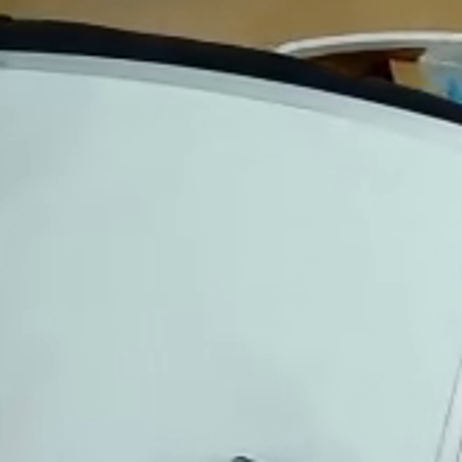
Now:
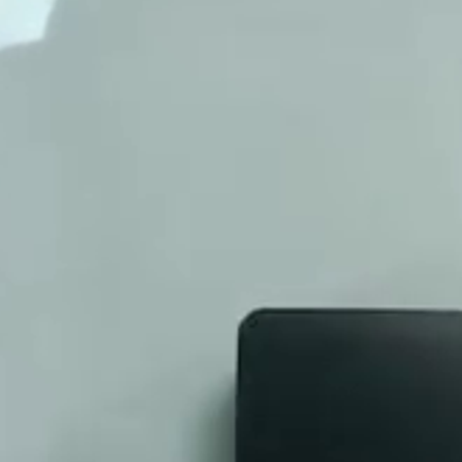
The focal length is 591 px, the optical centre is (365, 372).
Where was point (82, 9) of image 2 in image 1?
[177, 262]
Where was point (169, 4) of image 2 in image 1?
[214, 278]
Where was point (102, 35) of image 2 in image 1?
[183, 282]
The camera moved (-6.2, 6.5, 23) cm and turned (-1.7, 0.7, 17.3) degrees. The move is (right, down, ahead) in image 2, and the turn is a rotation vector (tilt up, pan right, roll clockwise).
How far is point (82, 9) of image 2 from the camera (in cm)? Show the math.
Same point in image 1: (177, 262)
Lens distortion: too large to triangulate
Depth ~ 13.6 cm
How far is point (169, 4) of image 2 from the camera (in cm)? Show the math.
Same point in image 1: (214, 278)
Lens distortion: too large to triangulate
Depth ~ 13.7 cm
